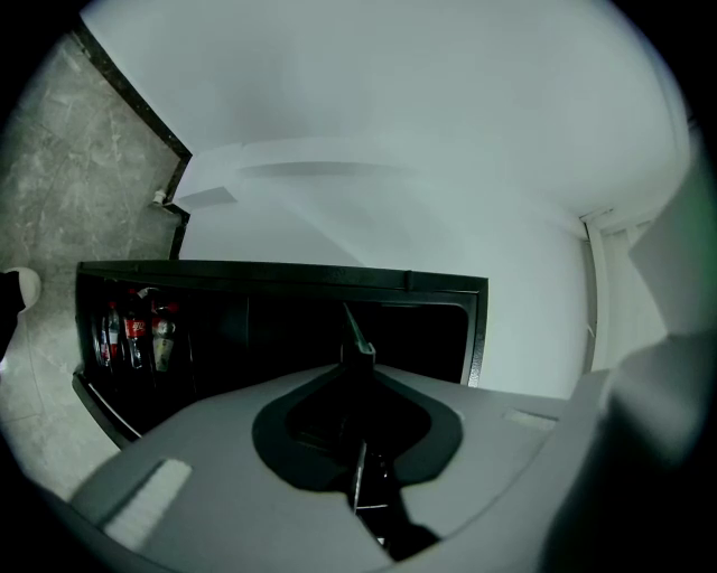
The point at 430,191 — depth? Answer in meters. around 0.610 meters
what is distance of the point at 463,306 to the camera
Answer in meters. around 0.172 meters
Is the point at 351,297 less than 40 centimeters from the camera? yes
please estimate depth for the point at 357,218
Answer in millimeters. around 594 millimeters
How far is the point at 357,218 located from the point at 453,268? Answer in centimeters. around 40.8 centimeters
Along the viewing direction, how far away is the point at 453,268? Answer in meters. around 0.600 meters
